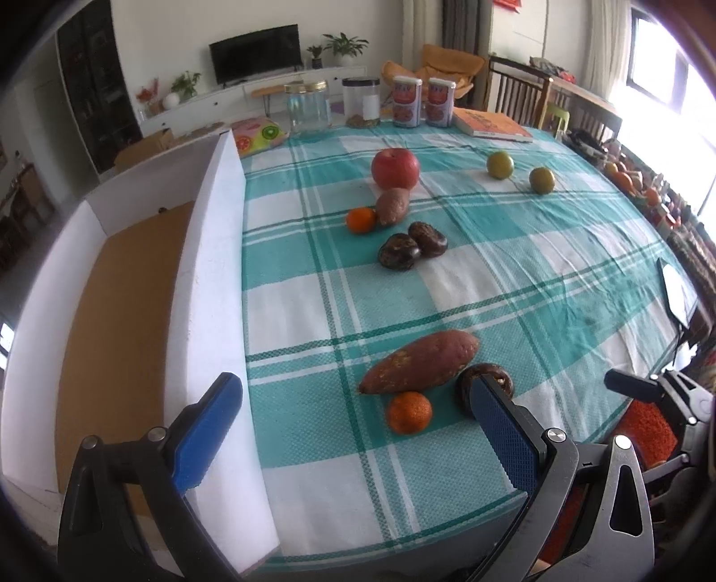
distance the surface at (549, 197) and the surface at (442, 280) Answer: Looks like 0.319 m.
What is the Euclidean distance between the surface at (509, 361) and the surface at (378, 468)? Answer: Roughly 0.145 m.
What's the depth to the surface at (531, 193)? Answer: 0.381 m.
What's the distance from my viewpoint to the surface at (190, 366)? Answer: It's about 0.121 m away.
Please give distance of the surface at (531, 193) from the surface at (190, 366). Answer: It's about 0.513 m.
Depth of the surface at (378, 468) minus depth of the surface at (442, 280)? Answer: That's about -0.098 m.
